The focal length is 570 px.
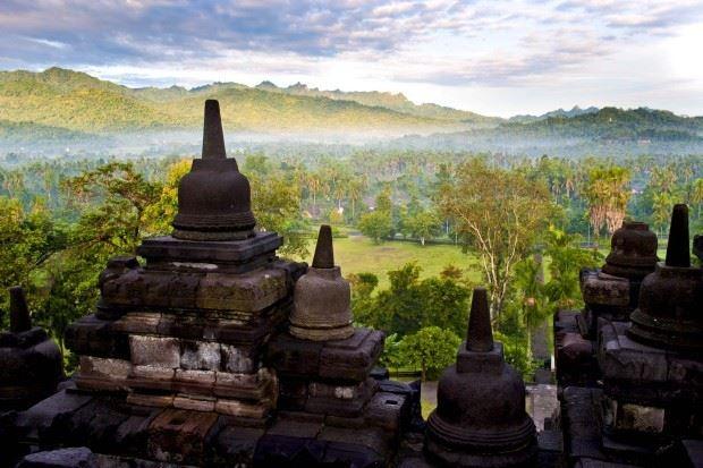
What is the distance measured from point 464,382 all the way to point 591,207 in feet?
153

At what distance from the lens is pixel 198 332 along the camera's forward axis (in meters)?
4.50

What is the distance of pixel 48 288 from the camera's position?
716 inches

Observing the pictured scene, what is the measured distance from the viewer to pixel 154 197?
61.6 feet

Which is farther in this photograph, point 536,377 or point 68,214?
point 68,214

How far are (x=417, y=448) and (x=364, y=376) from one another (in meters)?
0.77

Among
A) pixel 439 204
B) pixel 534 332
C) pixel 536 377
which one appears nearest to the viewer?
pixel 536 377

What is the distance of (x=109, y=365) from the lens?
4914 millimetres

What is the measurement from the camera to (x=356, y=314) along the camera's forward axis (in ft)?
95.7

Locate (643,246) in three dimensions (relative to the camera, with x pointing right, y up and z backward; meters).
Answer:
(2.87, -0.12, -5.66)

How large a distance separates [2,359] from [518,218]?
26291mm

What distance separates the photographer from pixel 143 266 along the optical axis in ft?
16.6

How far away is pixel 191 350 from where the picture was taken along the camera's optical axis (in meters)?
4.57

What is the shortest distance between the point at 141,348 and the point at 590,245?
6454 centimetres

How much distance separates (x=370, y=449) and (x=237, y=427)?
41.6 inches

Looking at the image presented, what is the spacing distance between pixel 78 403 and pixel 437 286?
24.7 meters

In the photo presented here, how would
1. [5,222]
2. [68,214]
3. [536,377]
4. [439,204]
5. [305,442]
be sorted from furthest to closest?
1. [68,214]
2. [439,204]
3. [536,377]
4. [5,222]
5. [305,442]

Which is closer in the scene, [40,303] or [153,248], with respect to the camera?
[153,248]

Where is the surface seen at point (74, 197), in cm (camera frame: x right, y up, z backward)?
(-1169, 153, -2422)

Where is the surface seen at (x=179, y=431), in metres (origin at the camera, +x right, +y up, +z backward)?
(-1.29, -1.48, -4.31)

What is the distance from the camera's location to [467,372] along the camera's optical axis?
4043 mm

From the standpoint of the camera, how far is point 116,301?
4.64 meters

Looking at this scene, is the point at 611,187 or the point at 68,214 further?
the point at 68,214
